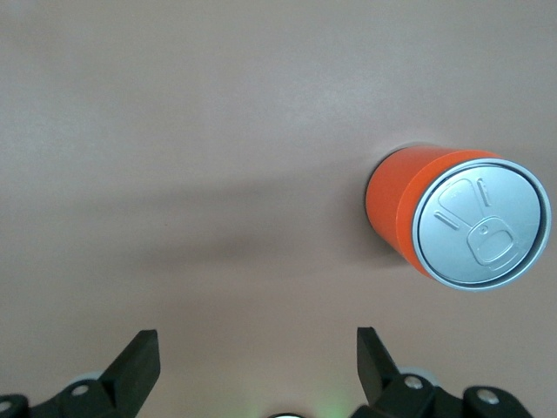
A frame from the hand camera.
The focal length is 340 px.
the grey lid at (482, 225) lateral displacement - 10 in right.
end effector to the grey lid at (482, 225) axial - 9 in.
